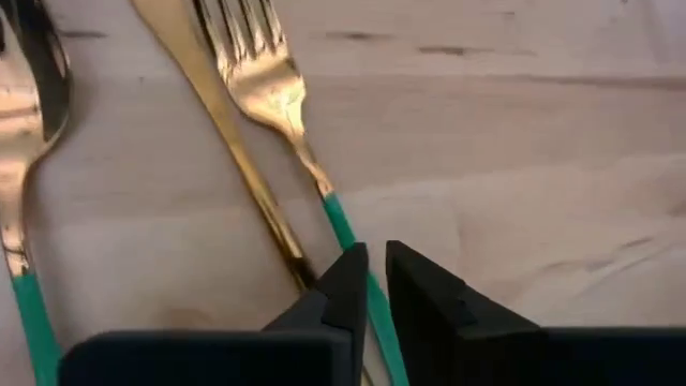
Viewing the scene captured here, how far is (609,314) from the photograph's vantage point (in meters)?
0.169

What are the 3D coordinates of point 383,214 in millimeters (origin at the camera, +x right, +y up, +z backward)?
(14, -7, -132)

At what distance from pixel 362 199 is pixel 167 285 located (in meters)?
0.071

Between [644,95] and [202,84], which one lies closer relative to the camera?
[202,84]

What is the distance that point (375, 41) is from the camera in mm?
137

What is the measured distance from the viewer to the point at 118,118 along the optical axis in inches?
4.19

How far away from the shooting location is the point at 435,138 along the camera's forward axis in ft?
0.468

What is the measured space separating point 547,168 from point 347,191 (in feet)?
0.329

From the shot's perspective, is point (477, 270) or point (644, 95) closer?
point (477, 270)

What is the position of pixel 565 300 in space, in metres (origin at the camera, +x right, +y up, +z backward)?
(0.102, -0.048, -0.160)

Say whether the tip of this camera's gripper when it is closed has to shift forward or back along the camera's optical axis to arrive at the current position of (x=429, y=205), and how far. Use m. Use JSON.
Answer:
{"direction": "forward", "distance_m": 0.030}

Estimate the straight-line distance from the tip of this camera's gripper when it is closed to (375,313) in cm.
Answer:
3.0

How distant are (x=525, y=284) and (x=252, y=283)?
0.385 feet

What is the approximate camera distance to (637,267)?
17.8 cm

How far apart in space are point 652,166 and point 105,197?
0.837 feet

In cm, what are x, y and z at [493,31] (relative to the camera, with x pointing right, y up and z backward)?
(6.7, 7.5, -15.7)

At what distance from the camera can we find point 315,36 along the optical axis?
128 millimetres

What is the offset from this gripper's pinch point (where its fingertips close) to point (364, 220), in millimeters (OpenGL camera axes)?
(-3, 10, -20)

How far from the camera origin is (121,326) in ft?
0.334

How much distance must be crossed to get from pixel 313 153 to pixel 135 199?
59 mm

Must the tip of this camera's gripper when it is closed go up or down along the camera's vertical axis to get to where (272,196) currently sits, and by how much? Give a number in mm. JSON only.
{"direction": "up", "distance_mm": 19}

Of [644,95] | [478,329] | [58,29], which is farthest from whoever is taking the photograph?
[644,95]

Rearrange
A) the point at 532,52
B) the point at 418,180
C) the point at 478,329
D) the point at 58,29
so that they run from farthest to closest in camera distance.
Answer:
the point at 532,52 → the point at 418,180 → the point at 58,29 → the point at 478,329

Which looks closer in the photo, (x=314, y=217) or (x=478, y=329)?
(x=478, y=329)

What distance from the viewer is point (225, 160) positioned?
116mm

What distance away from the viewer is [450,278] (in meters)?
0.077

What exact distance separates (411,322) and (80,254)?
0.095 m
